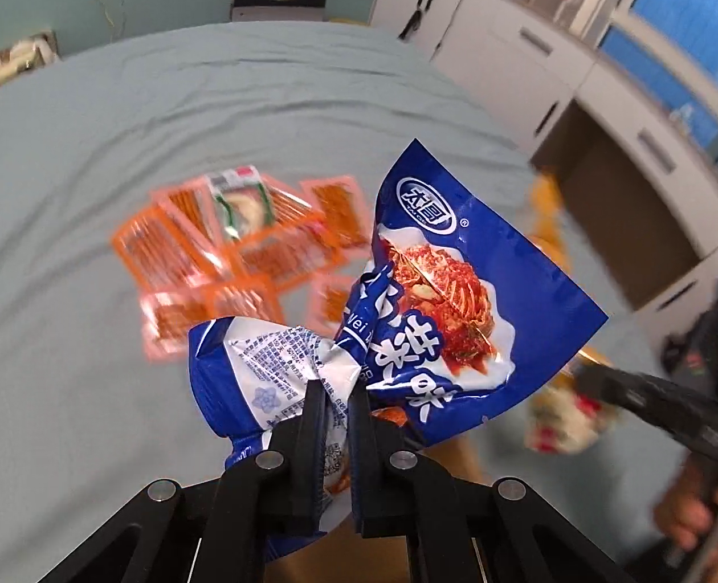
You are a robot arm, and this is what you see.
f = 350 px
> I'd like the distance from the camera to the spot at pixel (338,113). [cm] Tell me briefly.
Roughly 50.0 centimetres from the viewpoint.
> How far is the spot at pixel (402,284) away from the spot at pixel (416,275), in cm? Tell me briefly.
Straight line: 0.8 centimetres.
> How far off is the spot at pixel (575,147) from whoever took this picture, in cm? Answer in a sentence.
The camera is 102.8 centimetres from the spot at pixel (575,147).
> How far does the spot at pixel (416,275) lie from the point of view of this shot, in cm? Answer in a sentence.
I'd estimate 15.3 centimetres.
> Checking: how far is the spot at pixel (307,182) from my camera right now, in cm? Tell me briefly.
Somewhere near 40.8 centimetres.
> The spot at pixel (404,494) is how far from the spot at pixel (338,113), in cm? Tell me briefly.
roughly 53.9 centimetres
